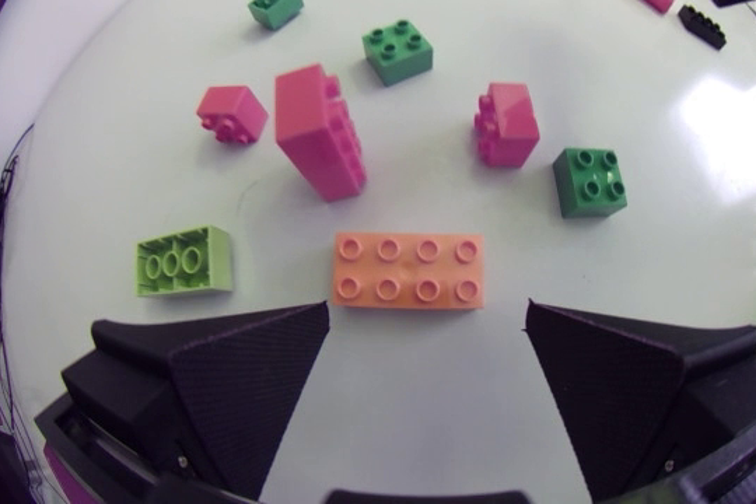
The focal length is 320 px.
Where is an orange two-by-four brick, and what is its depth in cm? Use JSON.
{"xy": [409, 269], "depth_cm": 12.7}
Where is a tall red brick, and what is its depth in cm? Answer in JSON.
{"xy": [318, 129], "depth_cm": 9.6}
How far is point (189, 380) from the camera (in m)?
0.04
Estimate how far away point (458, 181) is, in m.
0.16
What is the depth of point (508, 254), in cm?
15.0
